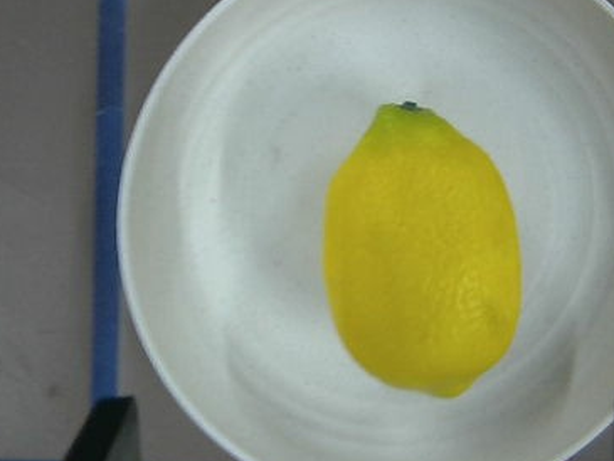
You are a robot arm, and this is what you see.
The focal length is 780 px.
Operator: How much must you move, and which ways, to put your fingers on the bowl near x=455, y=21? In inches, please. Round it. Answer in JSON. Positive means left and up and forward.
Robot: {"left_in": -1, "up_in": 3, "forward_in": 5}
Operator: right of the claw: the lemon? Answer in JSON.
Robot: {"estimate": true}
Operator: If the hand keeps moving straight where it points, how far until the fingertips are level with the lemon? In inches, please. Round it. Answer in JSON.
Robot: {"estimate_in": 3}
